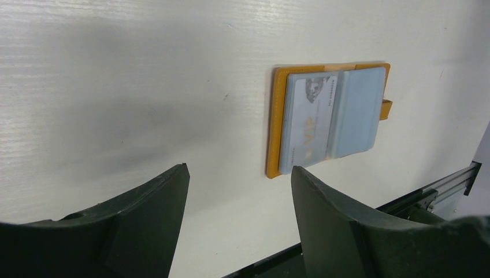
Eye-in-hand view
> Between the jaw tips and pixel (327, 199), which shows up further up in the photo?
The jaw tips are further up in the photo.
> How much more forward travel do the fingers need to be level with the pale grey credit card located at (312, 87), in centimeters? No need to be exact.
About 9 cm, forward only.
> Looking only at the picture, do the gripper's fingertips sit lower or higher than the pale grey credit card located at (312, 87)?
The gripper's fingertips are lower in the picture.
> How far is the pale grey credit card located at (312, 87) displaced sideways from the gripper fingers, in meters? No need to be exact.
Around 0.06 m right.
